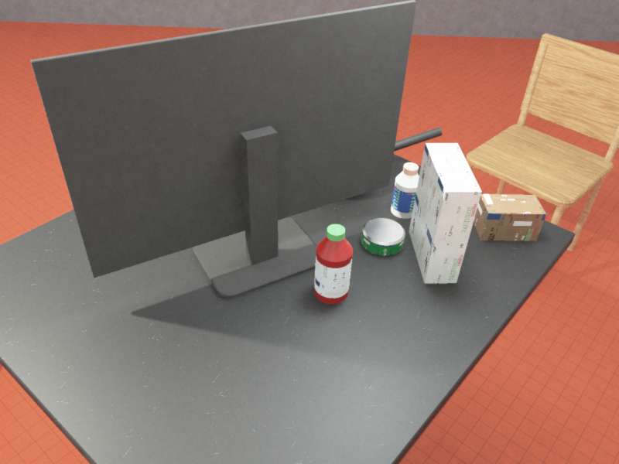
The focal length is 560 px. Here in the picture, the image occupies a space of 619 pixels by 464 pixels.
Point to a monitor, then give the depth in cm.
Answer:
[227, 138], 90.2 cm

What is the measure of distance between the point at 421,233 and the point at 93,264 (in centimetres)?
58.8

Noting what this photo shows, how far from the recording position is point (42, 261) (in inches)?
41.98

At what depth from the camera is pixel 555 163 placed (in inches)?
85.96

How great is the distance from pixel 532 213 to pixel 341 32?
53.1 centimetres

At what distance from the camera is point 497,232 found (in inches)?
44.99

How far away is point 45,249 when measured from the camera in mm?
1092

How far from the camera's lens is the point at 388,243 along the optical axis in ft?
3.567

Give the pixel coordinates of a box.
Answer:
(442, 212)

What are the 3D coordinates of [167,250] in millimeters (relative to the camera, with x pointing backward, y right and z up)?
(-973, -246, -31)

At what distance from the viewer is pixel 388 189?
1289mm

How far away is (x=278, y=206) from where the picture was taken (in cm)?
104.6

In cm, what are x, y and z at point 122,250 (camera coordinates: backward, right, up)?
(-92.6, -30.8, -3.1)

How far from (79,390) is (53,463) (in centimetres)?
101.1

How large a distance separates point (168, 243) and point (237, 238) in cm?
18.4

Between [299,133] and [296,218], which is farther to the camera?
[296,218]

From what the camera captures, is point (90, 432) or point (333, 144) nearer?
point (90, 432)

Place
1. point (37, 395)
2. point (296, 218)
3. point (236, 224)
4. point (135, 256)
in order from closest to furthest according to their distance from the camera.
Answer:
point (37, 395), point (135, 256), point (236, 224), point (296, 218)

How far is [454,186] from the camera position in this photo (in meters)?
0.930

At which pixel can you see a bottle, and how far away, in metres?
(333, 266), 0.947 metres
